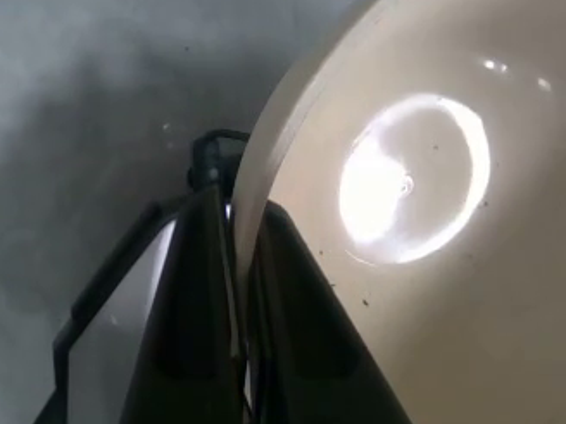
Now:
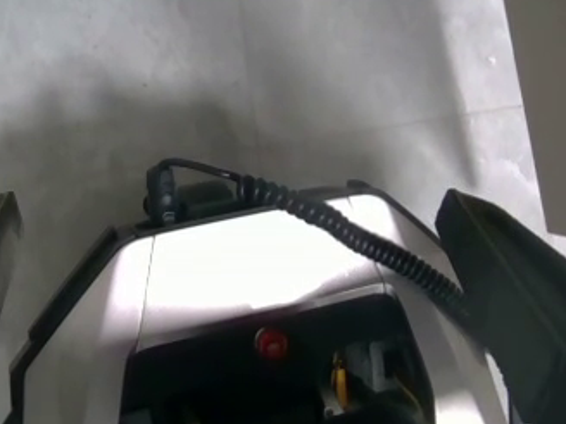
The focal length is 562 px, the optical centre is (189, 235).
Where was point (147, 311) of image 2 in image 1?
hidden
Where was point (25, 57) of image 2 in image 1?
[62, 23]
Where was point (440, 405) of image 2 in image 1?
hidden
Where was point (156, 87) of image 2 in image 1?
[198, 51]
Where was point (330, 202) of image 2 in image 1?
moved
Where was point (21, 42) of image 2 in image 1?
[58, 6]
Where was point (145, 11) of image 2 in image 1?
out of view
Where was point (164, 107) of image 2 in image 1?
[208, 73]
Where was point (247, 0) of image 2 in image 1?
out of view
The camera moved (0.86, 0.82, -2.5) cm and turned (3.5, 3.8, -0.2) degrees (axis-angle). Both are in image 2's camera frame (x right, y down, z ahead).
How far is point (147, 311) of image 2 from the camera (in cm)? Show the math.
Same point in image 1: hidden, so can't triangulate
Depth by eye ≈ 48.3 cm
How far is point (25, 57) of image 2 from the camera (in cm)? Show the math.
Same point in image 1: (62, 23)
Lens distortion: small
Without the rotation = (62, 23) rotated by (-3.5, -3.8, 0.2) degrees = (26, 58)
Shift in x = 26 − 25 = 1 px, too small to triangulate
Depth by eye ≈ 63.4 cm
